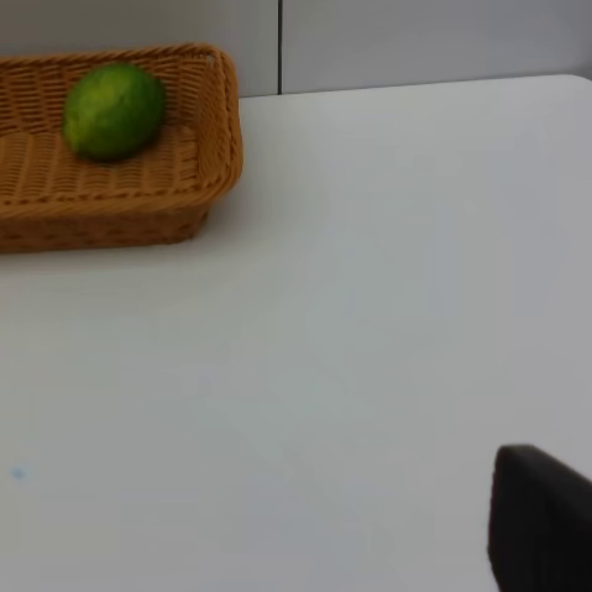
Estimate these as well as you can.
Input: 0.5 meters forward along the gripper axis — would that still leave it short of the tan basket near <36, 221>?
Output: No.
